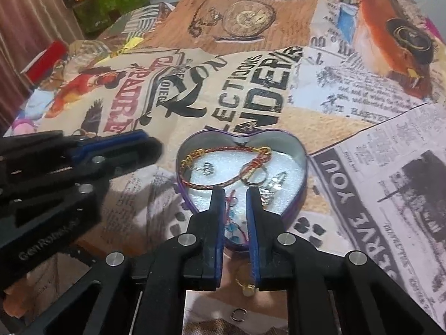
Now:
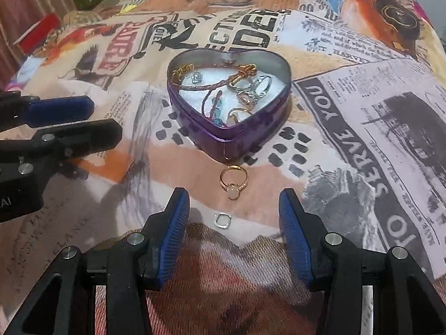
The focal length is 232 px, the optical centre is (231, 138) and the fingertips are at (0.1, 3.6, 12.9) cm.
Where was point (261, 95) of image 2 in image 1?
[276, 193]
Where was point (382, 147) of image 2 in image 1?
[395, 229]
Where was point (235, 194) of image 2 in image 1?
[251, 292]
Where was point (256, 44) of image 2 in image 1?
[269, 107]
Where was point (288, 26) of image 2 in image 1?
[302, 81]
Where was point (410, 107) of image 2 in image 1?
[429, 172]
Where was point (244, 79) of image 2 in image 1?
[258, 169]
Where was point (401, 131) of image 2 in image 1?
[417, 204]
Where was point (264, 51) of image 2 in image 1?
[278, 128]
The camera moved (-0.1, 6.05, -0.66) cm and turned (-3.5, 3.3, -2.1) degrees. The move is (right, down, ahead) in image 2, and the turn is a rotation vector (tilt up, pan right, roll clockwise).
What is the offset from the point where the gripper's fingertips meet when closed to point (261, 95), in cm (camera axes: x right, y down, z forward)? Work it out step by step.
Same point in image 1: (276, 193)
Lens distortion: small
Without the rotation = (276, 193) rotated by (3.5, -3.3, 2.1) degrees = (260, 179)
Disparity in y = 179 − 95 = 84 px
Pixels from centre = 179 − 138 = 41 px
Depth = (focal length × move down − pixels from centre × move ahead) ÷ disparity = (232 × 6.05 − 41 × (-0.66)) ÷ 84 = (1403.6 − (-27.06)) ÷ 84 = 1430.66 ÷ 84 = 17.0 cm
Right of the camera = (x − centre x) × depth ÷ focal length = (261 − 231) × 17.0 ÷ 232 = 2.2 cm
Down from the camera = (y − centre y) × depth ÷ focal length = (95 − 138) × 17.0 ÷ 232 = -3.2 cm
Offset = (right, down, depth) − fingertips = (2.2, -3.2, 17.0) − (0.1, 3.6, 12.9) = (2.1, -6.8, 4.1) cm
Between the fingers? no
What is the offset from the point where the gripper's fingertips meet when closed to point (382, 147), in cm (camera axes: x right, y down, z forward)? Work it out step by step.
Same point in image 1: (395, 229)
Lens distortion: too large to triangulate
Estimated depth ≈ 15.6 cm
Right of the camera ≈ 12.0 cm
Down from the camera ≈ 0.7 cm
Offset = (right, down, depth) − fingertips = (12.0, 0.7, 15.6) − (0.1, 3.6, 12.9) = (11.9, -2.9, 2.7) cm
Between the fingers? no
